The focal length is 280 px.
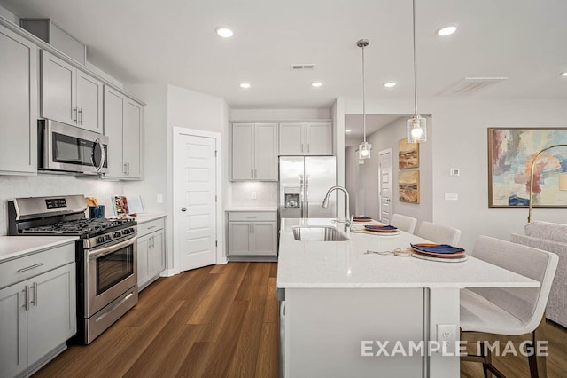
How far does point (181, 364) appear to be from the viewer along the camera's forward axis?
2.00 metres

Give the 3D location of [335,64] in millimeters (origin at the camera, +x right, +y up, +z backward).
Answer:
(601, 1444, -3293)

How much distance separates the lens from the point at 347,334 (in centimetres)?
123

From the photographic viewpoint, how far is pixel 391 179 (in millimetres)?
6355

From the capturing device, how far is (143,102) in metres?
3.84

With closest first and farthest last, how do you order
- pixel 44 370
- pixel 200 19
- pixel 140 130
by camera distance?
pixel 44 370 < pixel 200 19 < pixel 140 130

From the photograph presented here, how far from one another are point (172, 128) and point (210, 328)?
272 centimetres

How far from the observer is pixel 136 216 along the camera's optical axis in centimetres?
358

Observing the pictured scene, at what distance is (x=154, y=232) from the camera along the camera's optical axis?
11.7 ft

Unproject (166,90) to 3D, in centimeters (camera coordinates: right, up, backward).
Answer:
(-164, 136, -396)

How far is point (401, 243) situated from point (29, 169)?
2723mm

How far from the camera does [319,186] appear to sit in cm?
461

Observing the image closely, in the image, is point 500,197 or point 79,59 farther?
point 500,197

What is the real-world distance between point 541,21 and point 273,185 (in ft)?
12.9

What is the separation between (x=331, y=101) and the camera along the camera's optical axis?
473 cm

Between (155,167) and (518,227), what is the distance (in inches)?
224

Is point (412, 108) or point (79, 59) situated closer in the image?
point (79, 59)

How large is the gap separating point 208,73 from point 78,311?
2837mm

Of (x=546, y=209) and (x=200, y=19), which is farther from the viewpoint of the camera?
(x=546, y=209)

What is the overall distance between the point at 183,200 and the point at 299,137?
2.17 m

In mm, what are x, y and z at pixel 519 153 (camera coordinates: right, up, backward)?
(3785, 575, -4551)

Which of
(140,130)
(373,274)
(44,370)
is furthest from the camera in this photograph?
(140,130)

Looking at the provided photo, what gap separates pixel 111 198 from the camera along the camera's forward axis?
357 cm
